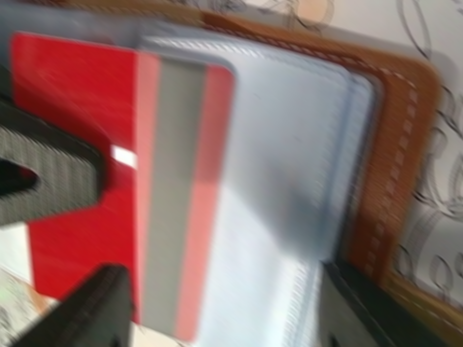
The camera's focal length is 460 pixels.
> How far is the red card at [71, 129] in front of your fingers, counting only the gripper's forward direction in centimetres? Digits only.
3.3
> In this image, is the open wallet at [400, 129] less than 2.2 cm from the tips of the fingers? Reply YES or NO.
NO.
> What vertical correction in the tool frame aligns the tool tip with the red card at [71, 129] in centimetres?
up 1.9
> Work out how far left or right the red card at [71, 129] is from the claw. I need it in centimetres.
left 4.1
